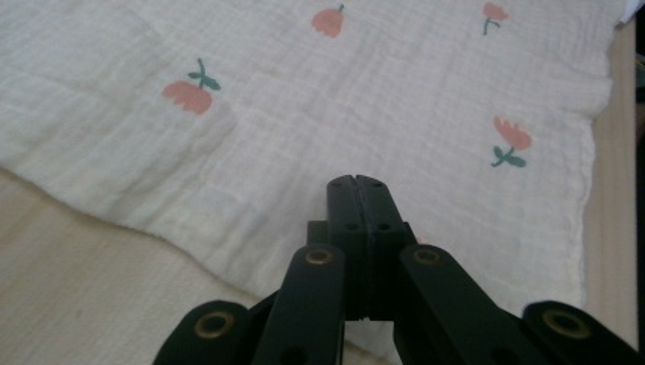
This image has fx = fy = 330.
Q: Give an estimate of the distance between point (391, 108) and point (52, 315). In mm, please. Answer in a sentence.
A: Going straight from point (391, 108) to point (52, 315) covers 133 mm.
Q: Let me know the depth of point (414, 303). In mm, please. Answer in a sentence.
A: Point (414, 303) is at a depth of 63 mm.
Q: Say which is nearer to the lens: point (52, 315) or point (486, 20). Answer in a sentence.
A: Between point (52, 315) and point (486, 20), the one more in the foreground is point (52, 315).
